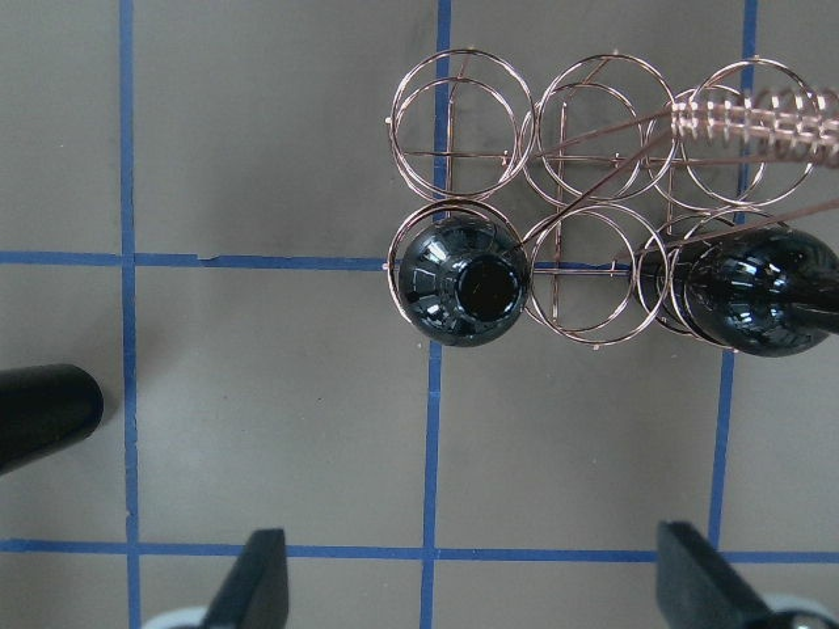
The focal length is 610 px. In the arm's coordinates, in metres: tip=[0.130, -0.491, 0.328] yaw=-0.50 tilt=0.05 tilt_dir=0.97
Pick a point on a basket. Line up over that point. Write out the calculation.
Basket: pixel (755, 121)
Spot straight below the gripper: (437, 368)
Offset right in the picture ~ 0.077 m
Offset up in the picture ~ 0.109 m
Picture right, in the arm's axes = (cos(yaw), sin(yaw)) = (cos(-0.50), sin(-0.50)) = (0.878, -0.479)
Picture up, in the arm's axes = (-sin(yaw), cos(yaw)) = (0.479, 0.878)
Move = offset right * picture right + offset up * picture up = 0.077 * (0.878, -0.479) + 0.109 * (0.479, 0.878) = (0.120, 0.059) m
New position = tip + move = (0.130, -0.491) + (0.120, 0.059) = (0.250, -0.432) m
Distance to move = sqrt(0.120**2 + 0.059**2) = 0.134 m
Lined up to begin with (within 0.02 m)? 0.134 >= 0.02, so no
